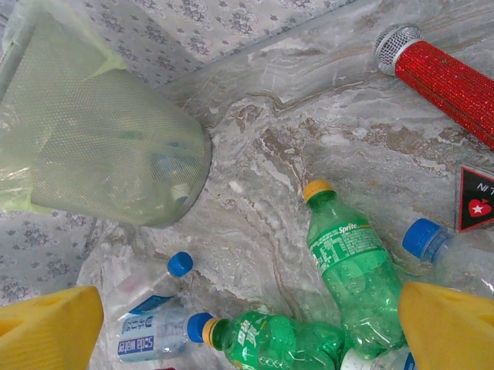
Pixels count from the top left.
What's the sideways correction so the jaws line up with the black triangular sticker at [475, 204] in mm? -> right by 185
Is the green Sprite bottle at [356, 267] located on the left relative to the gripper in this image? Reply YES or NO. -> NO
How much should the hand move in the plane normal to the approach direction to point right at the glittery red cylinder at [451, 85] in mm? -> right by 174, then up by 41
How far does the TCP still need to travel forward to reach the level of the green Sprite bottle at [356, 267] in mm? Digits only. -> 116
What's the distance from the claw tips to the orange cap at [316, 186] in mm? Digits only. -> 222
What's the along-axis gap between the gripper tips and the glittery red cylinder at [451, 85] in mm? Digits only. -> 197
